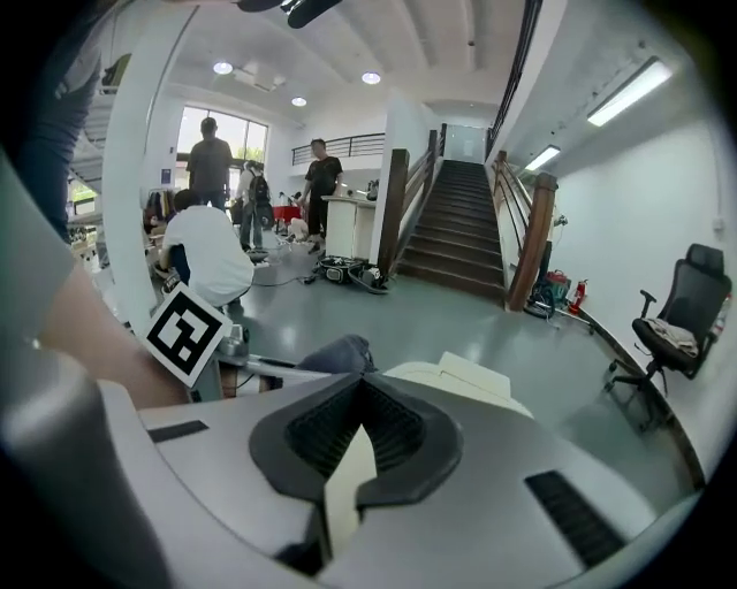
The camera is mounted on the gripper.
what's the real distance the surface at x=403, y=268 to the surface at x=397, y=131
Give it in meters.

Best guess: 1.47 m.

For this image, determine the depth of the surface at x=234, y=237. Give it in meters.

Roughly 0.84 m from the viewpoint.

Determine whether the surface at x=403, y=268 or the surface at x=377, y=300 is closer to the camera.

The surface at x=377, y=300 is in front.

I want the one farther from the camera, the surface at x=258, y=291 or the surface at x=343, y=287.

The more distant is the surface at x=343, y=287.

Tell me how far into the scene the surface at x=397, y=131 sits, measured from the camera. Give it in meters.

Roughly 1.41 m.

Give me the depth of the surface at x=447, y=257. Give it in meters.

1.85 m, roughly.

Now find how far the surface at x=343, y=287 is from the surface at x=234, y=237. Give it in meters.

Just about 0.87 m.

